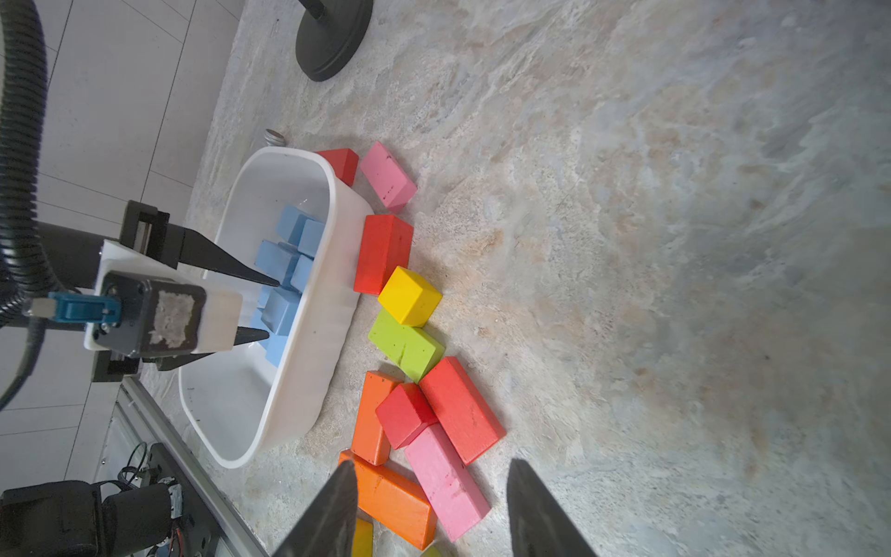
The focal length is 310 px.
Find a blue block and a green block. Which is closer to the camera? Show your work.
Blue block: at (283, 302), depth ≈ 30.1 cm
Green block: at (409, 346), depth ≈ 23.5 cm
Compare the depths: 23.5 < 30.1
Closer: green block
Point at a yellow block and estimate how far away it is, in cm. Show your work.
Pixel: (409, 298)
Edges: (385, 284), (432, 313)
Size in pixels = √((432 - 385)² + (313 - 284)²) = 55 px
True size ≈ 4.0 cm
Distance = focal length × true size / size in pixels = 310 × 4.0 / 55 = 22.5 cm
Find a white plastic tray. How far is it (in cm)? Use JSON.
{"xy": [252, 407], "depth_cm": 31.7}
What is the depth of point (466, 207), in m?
0.245
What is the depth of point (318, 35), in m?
0.365
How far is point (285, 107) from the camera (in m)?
0.421
